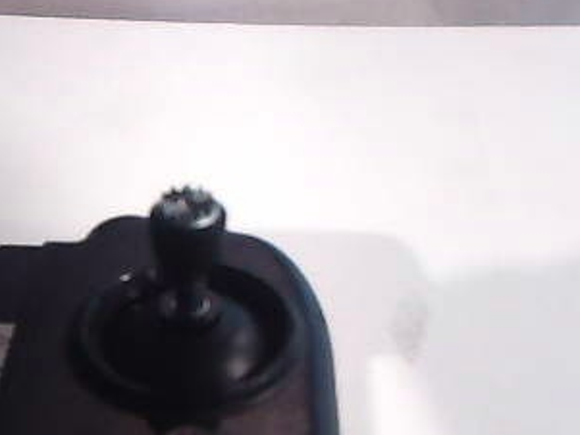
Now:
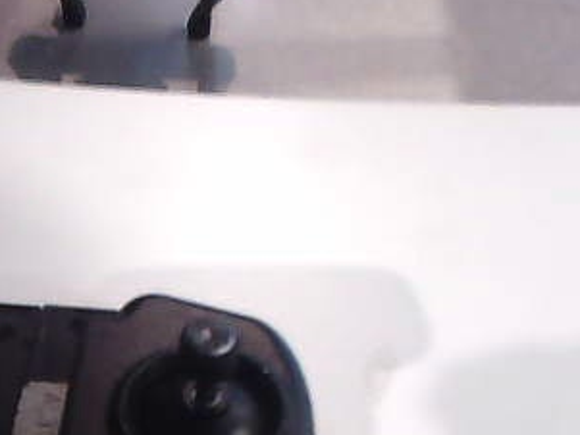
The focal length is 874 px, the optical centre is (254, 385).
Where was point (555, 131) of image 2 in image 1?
[576, 40]
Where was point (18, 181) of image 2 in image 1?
out of view
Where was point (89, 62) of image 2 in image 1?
hidden
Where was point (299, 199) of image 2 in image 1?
[291, 119]
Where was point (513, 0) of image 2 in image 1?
out of view
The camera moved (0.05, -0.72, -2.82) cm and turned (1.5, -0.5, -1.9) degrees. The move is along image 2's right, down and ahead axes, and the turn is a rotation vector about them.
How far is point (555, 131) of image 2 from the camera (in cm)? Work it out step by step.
In image 1: (576, 40)
Lens distortion: small
Corrected for the turn = (576, 40) rotated by (-1.5, 0.5, 1.9) degrees = (592, 76)
Parallax in y = 76 - 131 = -55 px
Pixels from centre = 76 - 385 = -309 px
Depth = (focal length * move down - pixels from centre * move ahead) / parallax = (874 * (-0.72) - (-309) * (-2.82)) / (-55) = (-629.28 - 871.38) / (-55) = -1500.66 / (-55) = 27.3 cm
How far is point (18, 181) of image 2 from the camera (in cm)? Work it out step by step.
In image 1: out of view, so can't triangulate
Depth ~ 23.9 cm
